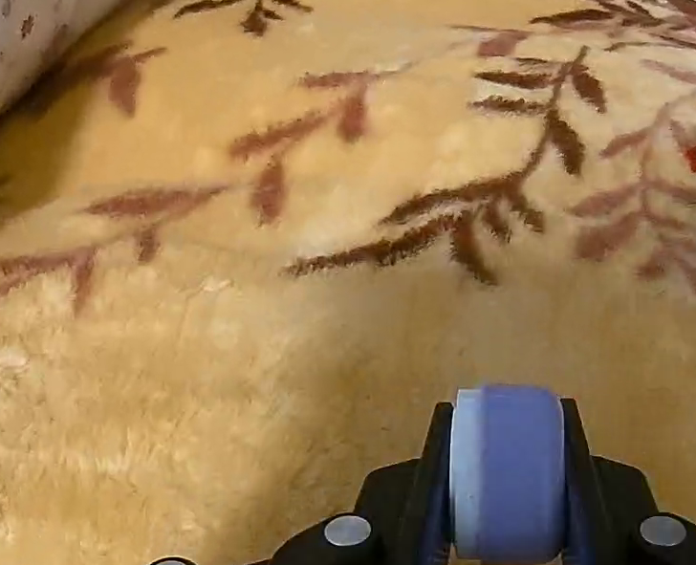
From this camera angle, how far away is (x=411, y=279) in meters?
0.19

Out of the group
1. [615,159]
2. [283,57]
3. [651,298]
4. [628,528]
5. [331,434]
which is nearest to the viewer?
[628,528]

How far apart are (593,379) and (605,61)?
0.25 metres

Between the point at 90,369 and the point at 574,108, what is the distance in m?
0.25

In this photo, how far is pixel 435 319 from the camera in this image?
0.17m

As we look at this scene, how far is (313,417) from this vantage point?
14.3 centimetres

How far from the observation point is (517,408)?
3.60 inches

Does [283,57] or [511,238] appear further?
[283,57]

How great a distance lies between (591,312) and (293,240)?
10.7 cm

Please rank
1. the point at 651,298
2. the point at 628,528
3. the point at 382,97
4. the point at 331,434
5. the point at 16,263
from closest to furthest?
the point at 628,528
the point at 331,434
the point at 651,298
the point at 16,263
the point at 382,97

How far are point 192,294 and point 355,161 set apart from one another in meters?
0.10

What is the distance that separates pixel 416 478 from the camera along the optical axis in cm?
9.2

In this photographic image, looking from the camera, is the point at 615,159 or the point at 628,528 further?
the point at 615,159

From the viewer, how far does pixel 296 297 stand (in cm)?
18.1

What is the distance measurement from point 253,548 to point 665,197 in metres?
0.22

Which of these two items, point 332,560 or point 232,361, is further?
point 232,361

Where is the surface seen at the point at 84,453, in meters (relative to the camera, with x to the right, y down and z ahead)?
(-0.069, 0.041, 0.134)

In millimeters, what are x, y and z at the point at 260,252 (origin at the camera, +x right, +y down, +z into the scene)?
(-31, -10, 204)

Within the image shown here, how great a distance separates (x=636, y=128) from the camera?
267 millimetres

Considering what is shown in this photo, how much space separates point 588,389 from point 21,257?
20.3 cm

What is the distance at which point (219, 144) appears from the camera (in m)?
0.27

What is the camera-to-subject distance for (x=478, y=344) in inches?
6.34

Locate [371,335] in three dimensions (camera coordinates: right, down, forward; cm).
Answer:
(0.6, 1.5, 16.6)
